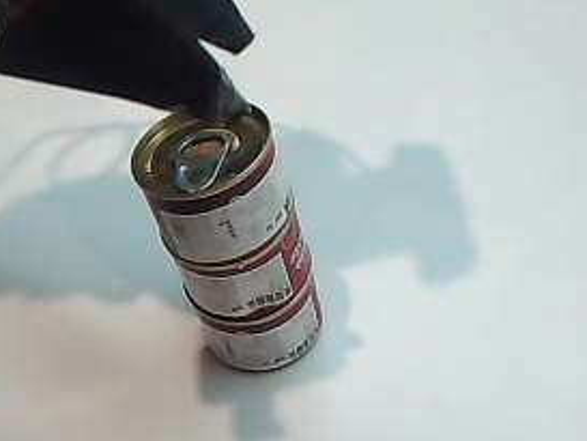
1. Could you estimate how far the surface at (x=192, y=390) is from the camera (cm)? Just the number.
41.4
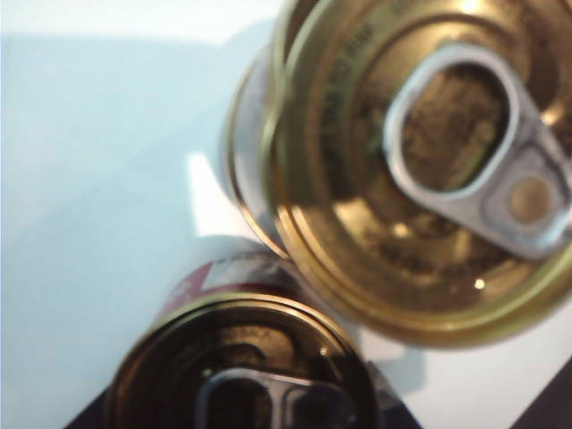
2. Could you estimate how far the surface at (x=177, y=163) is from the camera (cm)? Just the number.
10.8
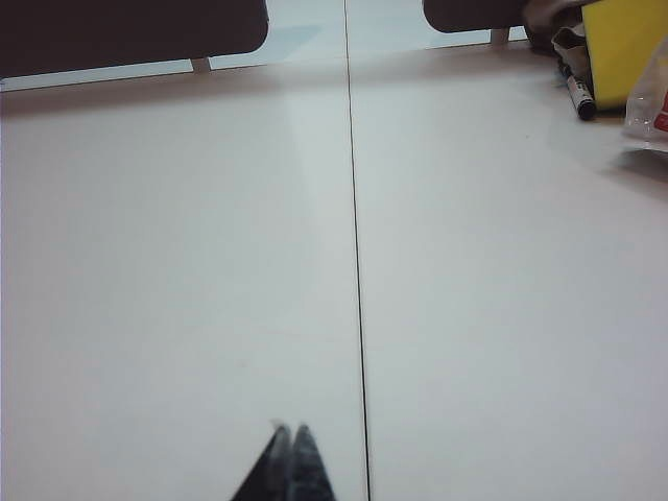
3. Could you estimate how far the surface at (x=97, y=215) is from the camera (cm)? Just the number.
38.3
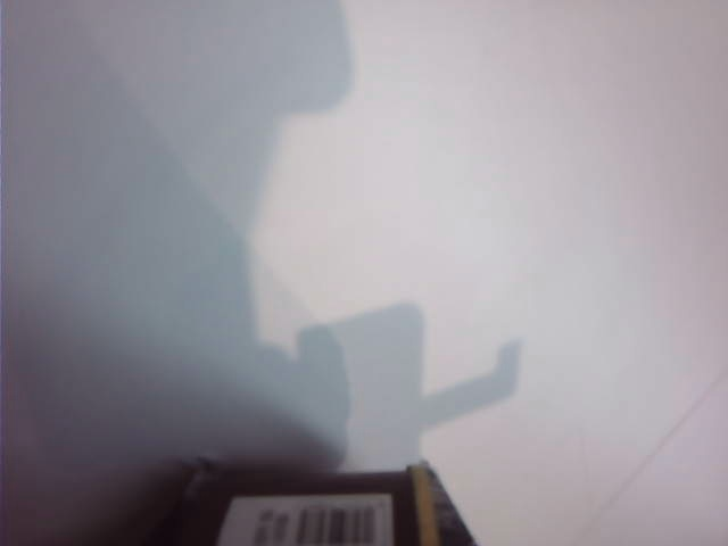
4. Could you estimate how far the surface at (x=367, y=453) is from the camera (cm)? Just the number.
12.2
